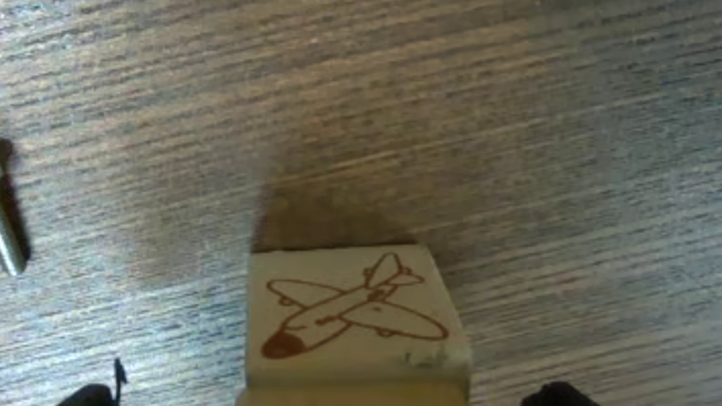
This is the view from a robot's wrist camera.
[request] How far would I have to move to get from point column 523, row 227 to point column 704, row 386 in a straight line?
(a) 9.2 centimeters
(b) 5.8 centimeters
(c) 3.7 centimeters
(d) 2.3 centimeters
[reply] (b) 5.8 centimeters
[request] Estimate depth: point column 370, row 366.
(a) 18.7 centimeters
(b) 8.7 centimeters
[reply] (b) 8.7 centimeters
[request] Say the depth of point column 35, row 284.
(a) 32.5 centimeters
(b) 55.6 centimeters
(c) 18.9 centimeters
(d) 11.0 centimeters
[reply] (d) 11.0 centimeters
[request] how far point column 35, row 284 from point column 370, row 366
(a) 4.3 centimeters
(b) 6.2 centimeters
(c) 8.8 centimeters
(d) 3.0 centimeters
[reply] (b) 6.2 centimeters
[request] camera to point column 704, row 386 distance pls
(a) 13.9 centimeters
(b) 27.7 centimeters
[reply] (a) 13.9 centimeters
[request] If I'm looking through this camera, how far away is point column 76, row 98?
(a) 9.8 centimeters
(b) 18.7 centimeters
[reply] (a) 9.8 centimeters
